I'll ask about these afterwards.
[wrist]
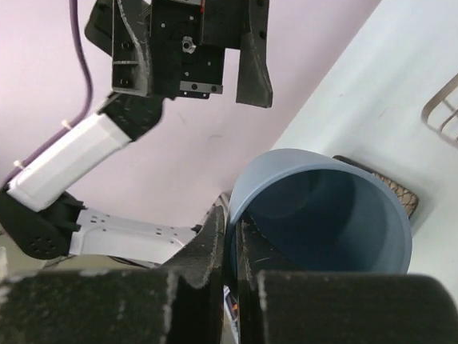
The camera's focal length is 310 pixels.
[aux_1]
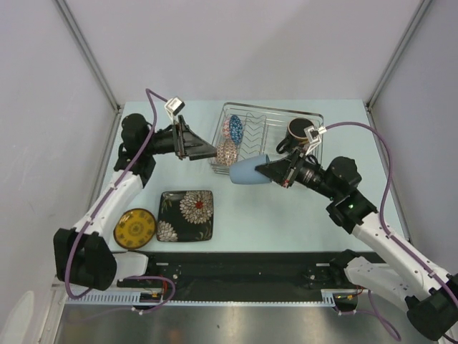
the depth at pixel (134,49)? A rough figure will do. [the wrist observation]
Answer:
Around 27 cm.
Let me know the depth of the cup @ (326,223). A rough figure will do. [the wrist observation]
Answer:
It's 18 cm away.
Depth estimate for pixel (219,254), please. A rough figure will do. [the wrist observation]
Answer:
Maybe 9 cm.
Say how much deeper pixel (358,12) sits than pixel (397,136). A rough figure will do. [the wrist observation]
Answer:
29 cm.
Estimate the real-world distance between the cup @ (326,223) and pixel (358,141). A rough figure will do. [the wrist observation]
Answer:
It's about 44 cm.
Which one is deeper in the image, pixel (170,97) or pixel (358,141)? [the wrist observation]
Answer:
Probably pixel (358,141).
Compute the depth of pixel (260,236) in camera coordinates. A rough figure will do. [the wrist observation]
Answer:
Close to 10 cm.
